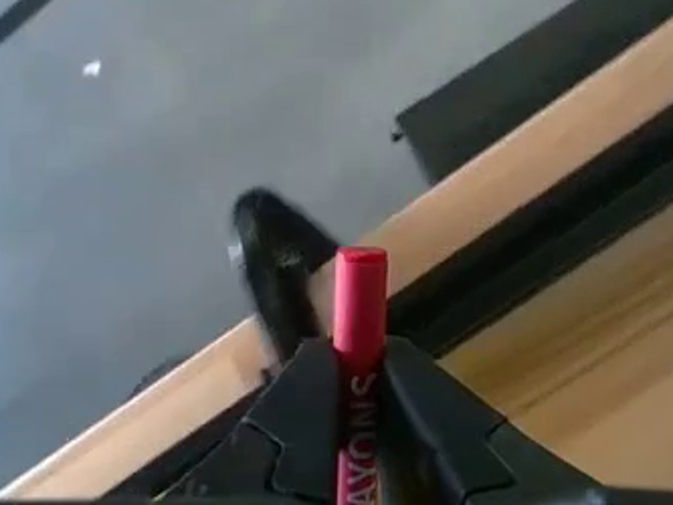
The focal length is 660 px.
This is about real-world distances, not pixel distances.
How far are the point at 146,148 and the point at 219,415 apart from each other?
114.6 cm

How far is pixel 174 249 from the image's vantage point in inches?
46.96

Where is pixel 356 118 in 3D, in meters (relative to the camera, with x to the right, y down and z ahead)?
(0.033, -0.234, 1.151)

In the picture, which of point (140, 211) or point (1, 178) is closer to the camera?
point (140, 211)

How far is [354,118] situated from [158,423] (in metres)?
0.986

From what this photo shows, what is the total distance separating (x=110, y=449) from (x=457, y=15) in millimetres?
1079

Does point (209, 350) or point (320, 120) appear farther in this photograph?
point (320, 120)

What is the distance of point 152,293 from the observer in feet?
3.884

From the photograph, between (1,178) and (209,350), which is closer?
(209,350)

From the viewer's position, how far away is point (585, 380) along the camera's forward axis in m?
0.184

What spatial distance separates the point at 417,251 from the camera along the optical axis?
0.197m

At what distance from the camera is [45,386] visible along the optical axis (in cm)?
120.5

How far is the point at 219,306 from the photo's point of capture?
44.81 inches

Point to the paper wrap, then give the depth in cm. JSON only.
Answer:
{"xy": [360, 394], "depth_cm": 9.2}

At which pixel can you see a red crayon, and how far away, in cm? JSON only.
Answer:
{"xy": [358, 304], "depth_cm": 9.5}

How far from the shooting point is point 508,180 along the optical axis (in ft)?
0.641

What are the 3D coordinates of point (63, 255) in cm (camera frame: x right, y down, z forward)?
(-54.3, 0.6, 127.0)

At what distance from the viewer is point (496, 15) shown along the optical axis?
1.121 m

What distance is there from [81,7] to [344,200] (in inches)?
31.60
